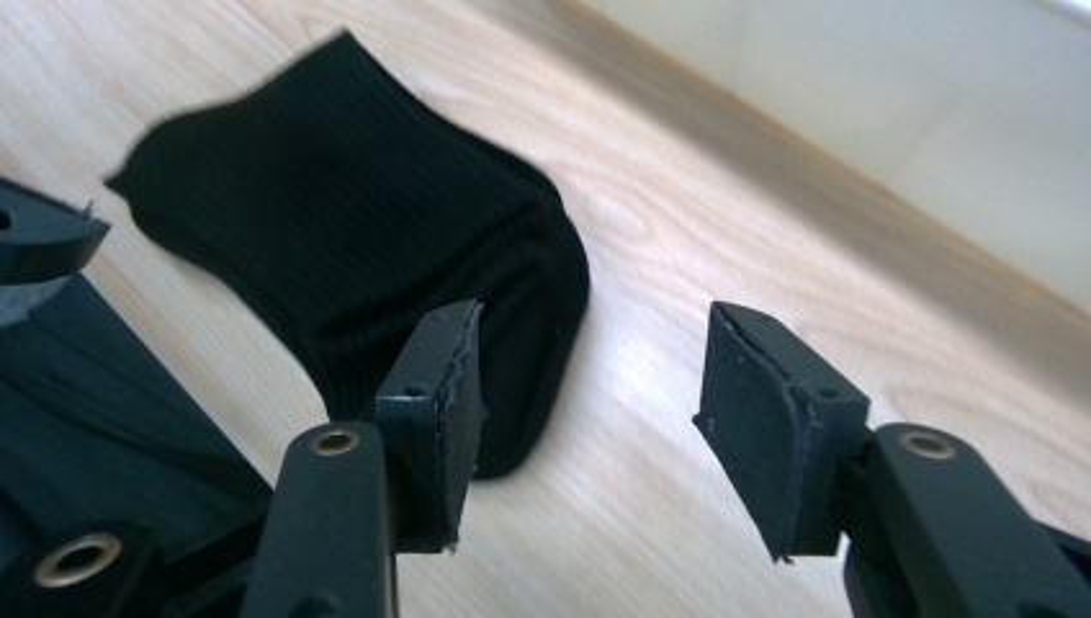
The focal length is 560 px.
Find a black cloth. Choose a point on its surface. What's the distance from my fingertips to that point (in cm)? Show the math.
Where the fingertips would meet: at (588, 341), depth ≈ 11.2 cm
Black cloth: at (358, 212), depth ≈ 19.1 cm
Forward = object depth − fingertip depth = 19.1 − 11.2 = 7.9 cm
Right of the fingertips ≈ -7.2 cm
Down from the fingertips ≈ -3.9 cm
Total distance = √(forward² + right² + down²) = √(7.9² + (-7.2)² + (-3.9)²) = 11.4 cm
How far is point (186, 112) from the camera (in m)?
0.22
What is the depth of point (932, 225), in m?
0.17
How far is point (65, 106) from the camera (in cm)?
22.8
